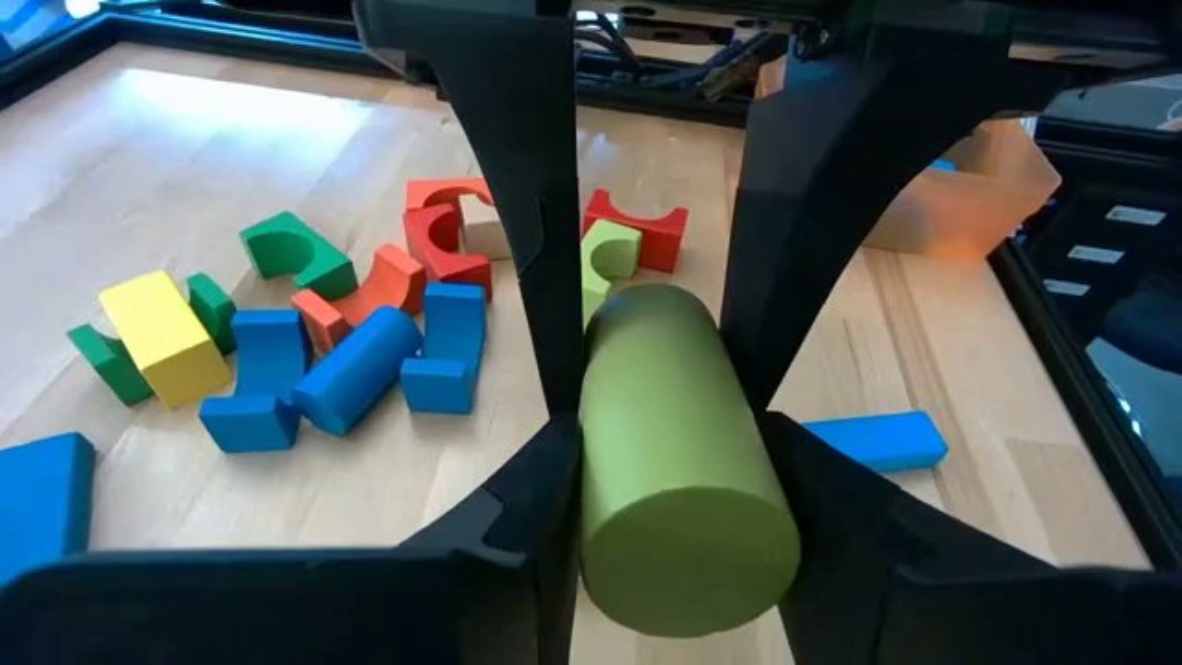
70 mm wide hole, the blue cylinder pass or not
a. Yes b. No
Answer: a. Yes
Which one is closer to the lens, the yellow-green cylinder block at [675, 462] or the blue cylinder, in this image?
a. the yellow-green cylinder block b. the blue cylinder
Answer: a. the yellow-green cylinder block
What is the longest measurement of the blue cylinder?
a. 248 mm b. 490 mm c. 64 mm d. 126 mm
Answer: c. 64 mm
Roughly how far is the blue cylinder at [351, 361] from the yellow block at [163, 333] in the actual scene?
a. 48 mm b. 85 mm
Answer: b. 85 mm
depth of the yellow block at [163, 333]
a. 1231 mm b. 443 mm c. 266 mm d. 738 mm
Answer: c. 266 mm
